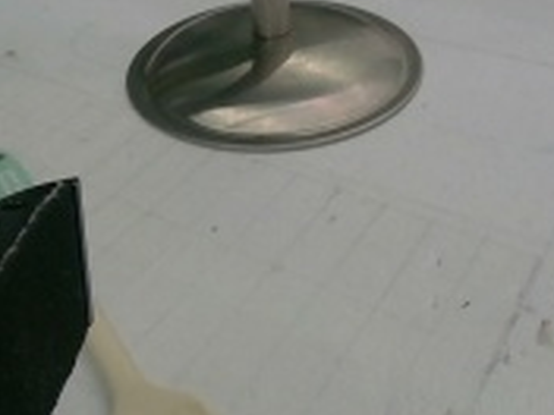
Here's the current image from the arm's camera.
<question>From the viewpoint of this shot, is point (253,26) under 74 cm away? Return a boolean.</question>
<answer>true</answer>
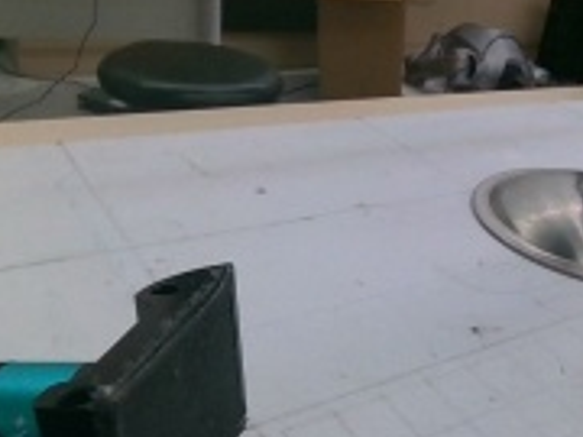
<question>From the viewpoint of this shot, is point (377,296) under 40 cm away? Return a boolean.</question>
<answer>true</answer>
